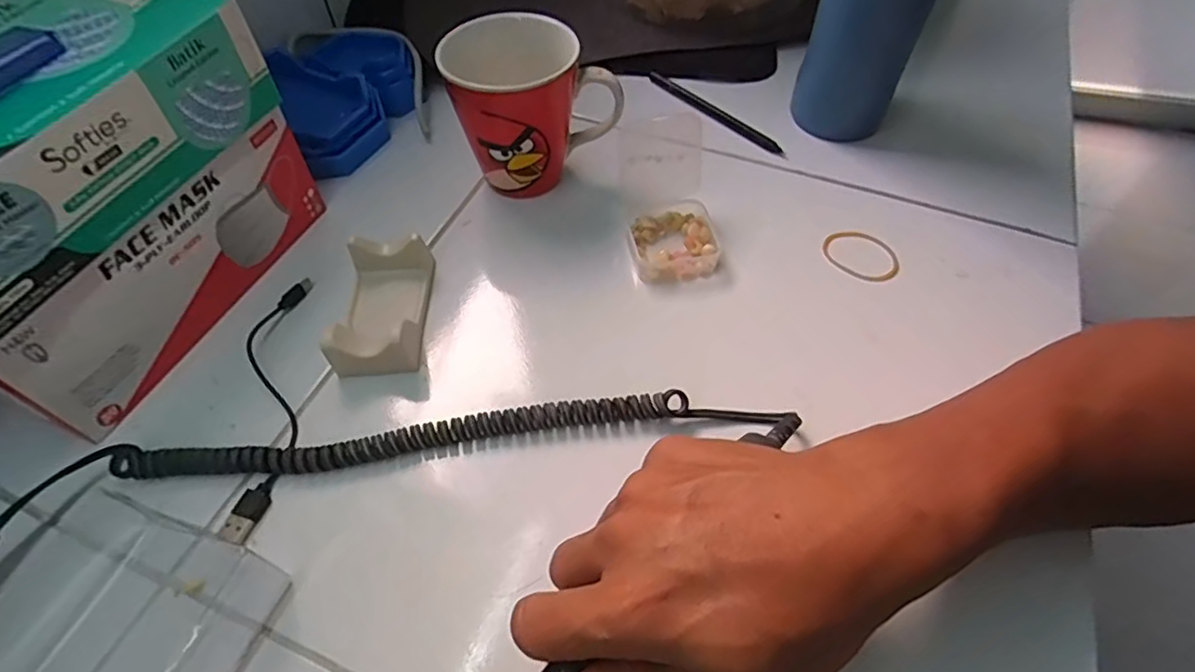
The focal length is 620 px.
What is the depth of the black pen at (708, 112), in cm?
49.7
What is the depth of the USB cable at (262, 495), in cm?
34.3
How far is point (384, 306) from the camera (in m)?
0.350
